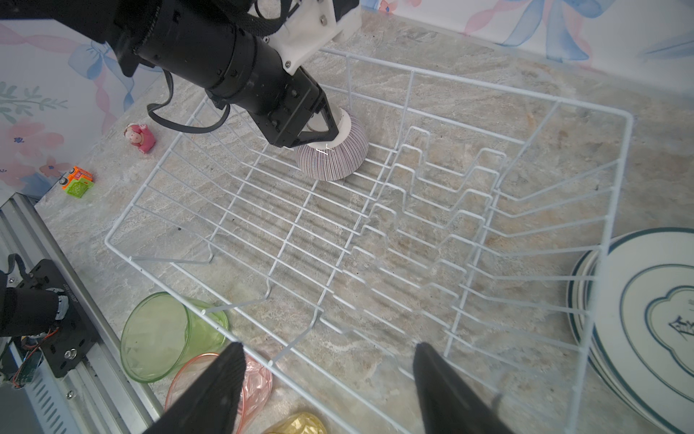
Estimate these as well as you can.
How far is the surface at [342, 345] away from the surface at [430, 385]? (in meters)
0.246 meters
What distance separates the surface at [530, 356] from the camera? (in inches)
10.4 inches
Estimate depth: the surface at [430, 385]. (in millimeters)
80 millimeters
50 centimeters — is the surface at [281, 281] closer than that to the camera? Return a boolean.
true
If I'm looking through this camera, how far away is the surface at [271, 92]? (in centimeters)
22.0 centimeters
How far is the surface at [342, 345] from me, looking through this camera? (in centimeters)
30.4 centimeters
